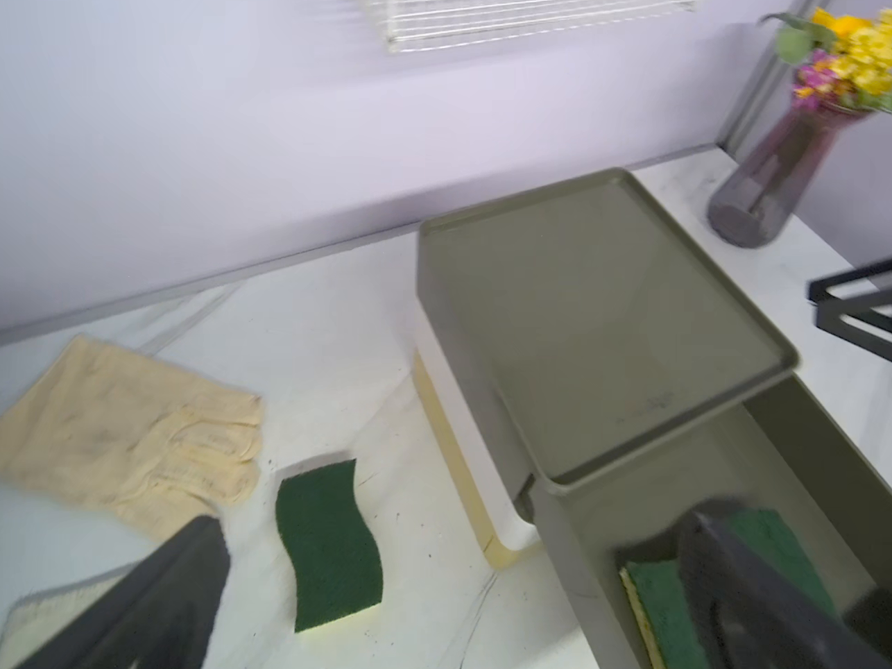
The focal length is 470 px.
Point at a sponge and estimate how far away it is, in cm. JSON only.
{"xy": [319, 522], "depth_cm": 39.8}
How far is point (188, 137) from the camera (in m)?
0.460
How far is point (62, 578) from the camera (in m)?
0.379
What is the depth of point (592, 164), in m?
0.751
